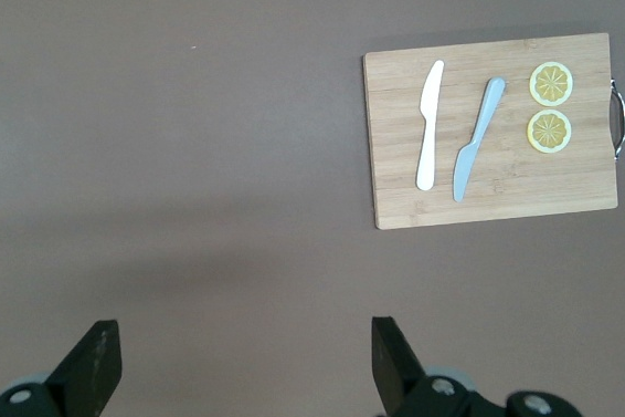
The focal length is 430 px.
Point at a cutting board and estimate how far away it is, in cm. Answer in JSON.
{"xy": [516, 181], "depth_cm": 57.1}
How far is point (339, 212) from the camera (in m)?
0.585
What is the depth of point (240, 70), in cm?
57.8
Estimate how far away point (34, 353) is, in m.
0.594
